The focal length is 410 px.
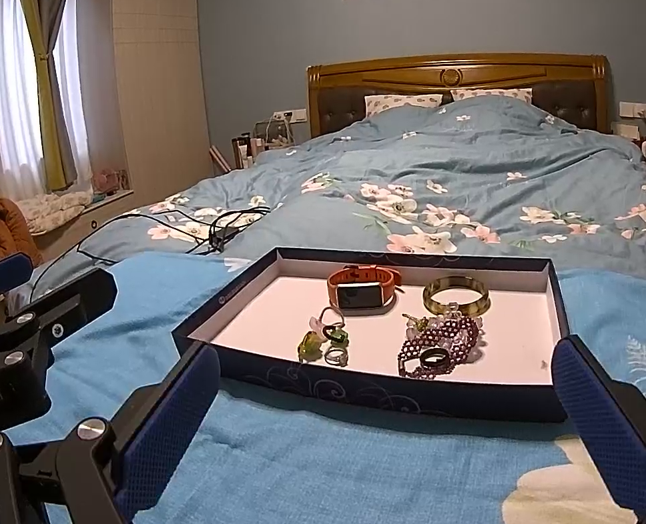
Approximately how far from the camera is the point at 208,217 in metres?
1.046

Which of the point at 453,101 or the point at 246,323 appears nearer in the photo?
the point at 246,323

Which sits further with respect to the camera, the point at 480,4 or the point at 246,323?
the point at 480,4

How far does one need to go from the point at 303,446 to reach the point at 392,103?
2.176 m

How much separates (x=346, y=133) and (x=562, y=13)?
1.426 meters

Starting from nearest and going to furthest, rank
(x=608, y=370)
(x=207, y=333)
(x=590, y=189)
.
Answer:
(x=608, y=370) → (x=207, y=333) → (x=590, y=189)

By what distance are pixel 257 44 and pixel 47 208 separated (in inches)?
68.38

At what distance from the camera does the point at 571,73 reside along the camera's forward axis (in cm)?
175.5

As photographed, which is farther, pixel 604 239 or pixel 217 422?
pixel 604 239

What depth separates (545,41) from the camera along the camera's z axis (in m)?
1.790

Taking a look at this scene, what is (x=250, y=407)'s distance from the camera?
0.907 feet

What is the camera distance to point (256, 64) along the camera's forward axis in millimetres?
2599

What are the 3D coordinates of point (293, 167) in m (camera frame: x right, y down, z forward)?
(-0.117, -0.367, 1.568)

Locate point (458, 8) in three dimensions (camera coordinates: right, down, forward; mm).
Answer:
(737, -1450, 1920)

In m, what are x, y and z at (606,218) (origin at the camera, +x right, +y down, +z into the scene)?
(0.632, -0.090, 0.758)

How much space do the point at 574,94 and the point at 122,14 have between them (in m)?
2.768

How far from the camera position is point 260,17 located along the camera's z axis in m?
2.434

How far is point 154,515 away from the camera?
0.626 feet

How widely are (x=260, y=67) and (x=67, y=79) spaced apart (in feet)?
4.552

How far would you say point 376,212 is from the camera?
2.568 ft

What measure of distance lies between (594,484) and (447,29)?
95.23 inches

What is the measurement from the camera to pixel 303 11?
90.59 inches

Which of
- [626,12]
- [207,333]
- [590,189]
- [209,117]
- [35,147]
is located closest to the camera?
[207,333]
